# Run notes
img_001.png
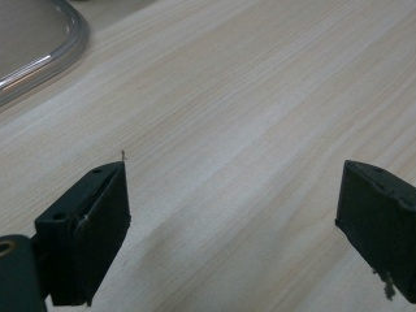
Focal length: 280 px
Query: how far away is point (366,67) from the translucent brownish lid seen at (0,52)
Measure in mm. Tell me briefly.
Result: I get 228mm.
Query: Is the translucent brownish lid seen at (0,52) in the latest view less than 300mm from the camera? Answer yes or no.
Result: Yes
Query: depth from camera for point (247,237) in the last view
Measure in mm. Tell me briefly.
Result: I'd estimate 123mm.
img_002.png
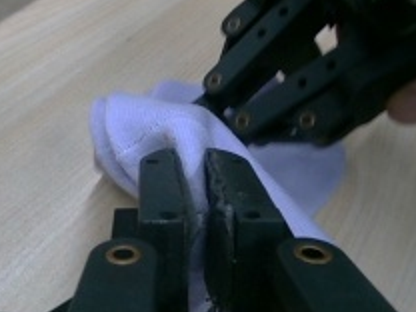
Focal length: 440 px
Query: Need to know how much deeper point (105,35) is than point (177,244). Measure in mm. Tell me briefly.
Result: Around 161mm, I think.
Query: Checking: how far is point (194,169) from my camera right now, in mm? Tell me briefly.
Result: It's about 101mm away.
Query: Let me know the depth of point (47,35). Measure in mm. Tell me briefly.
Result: It's roughly 219mm from the lens.
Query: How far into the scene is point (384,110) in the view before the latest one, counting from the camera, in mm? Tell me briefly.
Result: Estimated at 157mm.
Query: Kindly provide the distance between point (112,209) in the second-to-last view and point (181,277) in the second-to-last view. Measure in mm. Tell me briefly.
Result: Straight line: 49mm.
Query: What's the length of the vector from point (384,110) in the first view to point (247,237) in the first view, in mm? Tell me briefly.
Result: Approximately 108mm.
